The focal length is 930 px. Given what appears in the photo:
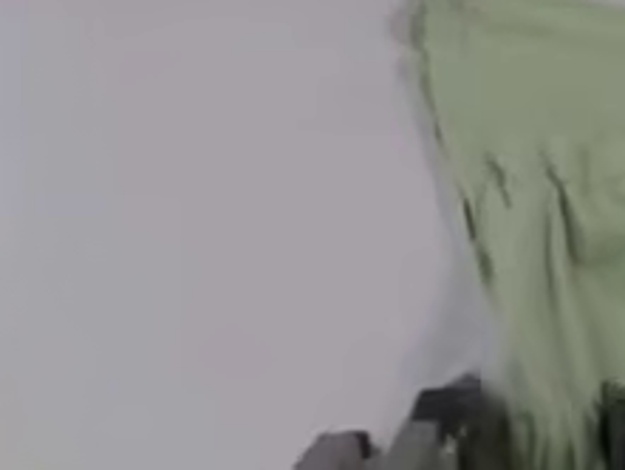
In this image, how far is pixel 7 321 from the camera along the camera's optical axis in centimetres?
24.7

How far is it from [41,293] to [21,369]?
0.026 meters

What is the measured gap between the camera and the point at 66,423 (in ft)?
0.731

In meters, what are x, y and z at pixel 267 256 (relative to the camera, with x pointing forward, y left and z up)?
(0.273, 0.012, -0.006)

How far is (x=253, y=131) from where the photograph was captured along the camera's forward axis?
12.72 inches

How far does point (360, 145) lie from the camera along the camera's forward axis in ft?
1.057

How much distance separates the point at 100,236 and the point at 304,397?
0.081 m

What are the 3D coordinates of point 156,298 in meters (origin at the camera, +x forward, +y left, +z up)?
(0.256, 0.039, -0.016)

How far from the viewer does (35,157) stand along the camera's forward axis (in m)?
0.303

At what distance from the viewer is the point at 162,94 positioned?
338 millimetres

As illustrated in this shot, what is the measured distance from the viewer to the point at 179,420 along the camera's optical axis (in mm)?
225

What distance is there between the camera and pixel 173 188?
0.965 feet

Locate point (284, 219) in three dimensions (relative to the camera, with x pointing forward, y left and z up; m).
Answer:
(0.287, 0.007, 0.005)

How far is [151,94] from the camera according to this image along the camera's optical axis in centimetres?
33.7
